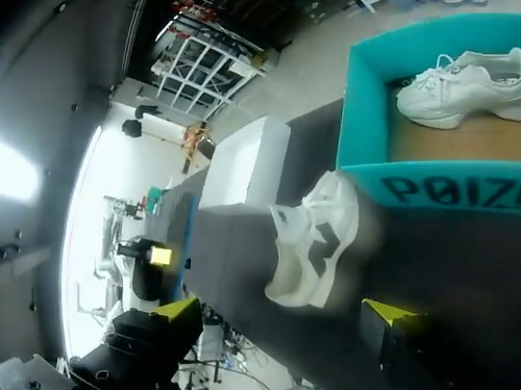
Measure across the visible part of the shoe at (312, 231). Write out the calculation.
Physical span ≈ 24.5 cm
Endpoints: (308, 304), (316, 184)
Apparent span = sqrt((316 - 308)^2 + (304 - 184)^2) = 120 px
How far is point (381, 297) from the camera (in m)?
0.342
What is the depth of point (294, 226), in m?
0.369
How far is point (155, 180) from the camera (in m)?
3.972
